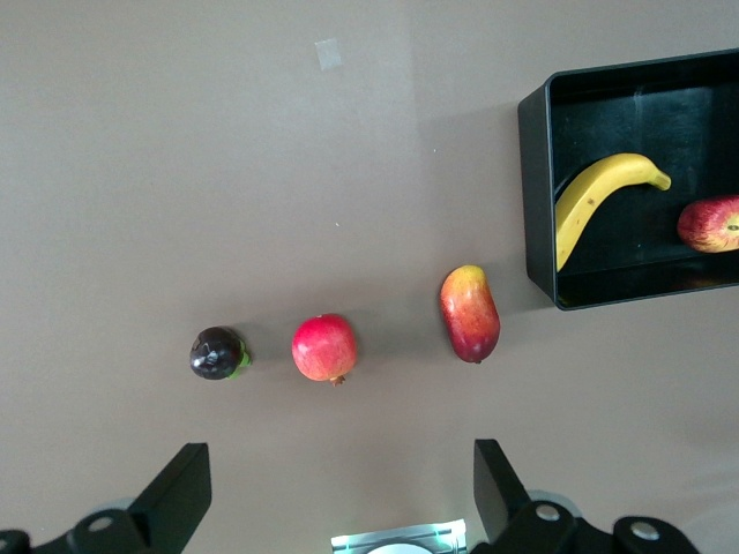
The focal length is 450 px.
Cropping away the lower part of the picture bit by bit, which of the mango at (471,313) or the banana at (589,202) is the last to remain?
The banana
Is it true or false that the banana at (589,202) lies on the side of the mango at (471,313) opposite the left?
True
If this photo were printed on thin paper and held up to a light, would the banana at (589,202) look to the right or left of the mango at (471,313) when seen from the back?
Left
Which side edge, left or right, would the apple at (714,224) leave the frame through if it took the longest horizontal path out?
Left
